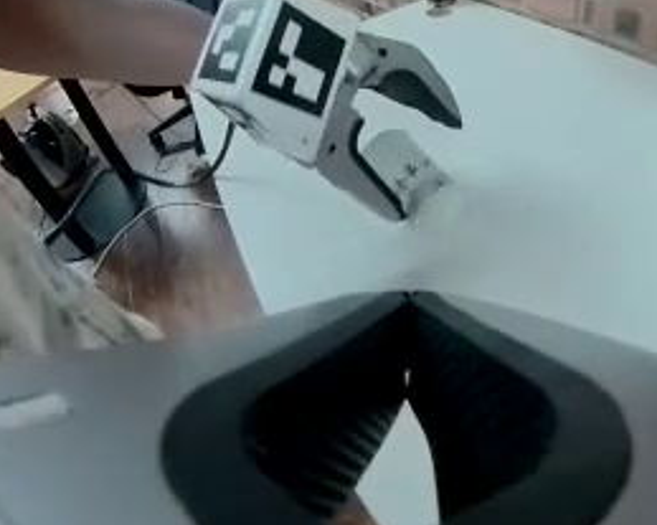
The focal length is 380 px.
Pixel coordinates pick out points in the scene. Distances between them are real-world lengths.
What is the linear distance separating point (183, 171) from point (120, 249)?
47.0 centimetres

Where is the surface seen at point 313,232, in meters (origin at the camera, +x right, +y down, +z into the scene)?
(-0.015, -0.030, 0.398)

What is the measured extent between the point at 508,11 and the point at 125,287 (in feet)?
5.187

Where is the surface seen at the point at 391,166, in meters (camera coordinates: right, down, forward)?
(0.052, -0.079, 0.316)

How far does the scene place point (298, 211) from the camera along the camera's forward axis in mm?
419

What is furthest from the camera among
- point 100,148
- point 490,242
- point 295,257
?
point 100,148

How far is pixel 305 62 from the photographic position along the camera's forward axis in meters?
0.188

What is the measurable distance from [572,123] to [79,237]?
1859 millimetres

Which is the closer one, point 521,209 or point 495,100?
point 521,209

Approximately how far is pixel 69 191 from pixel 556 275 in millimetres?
2286

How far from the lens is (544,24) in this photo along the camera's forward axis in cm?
50.3

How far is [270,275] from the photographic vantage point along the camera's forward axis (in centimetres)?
38.4

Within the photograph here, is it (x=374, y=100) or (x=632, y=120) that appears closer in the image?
(x=632, y=120)

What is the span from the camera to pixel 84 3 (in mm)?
206

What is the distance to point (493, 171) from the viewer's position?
373 mm

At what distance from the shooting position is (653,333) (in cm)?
24.3

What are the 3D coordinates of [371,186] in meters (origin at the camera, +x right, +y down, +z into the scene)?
(0.031, -0.054, 0.280)

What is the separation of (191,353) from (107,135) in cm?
191.3

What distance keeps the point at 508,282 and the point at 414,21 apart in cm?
57.0

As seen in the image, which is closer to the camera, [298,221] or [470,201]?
[470,201]

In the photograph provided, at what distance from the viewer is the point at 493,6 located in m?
0.584

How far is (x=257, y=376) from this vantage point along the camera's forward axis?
8.1 centimetres

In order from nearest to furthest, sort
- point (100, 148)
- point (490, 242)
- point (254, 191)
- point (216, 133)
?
point (490, 242) → point (254, 191) → point (216, 133) → point (100, 148)
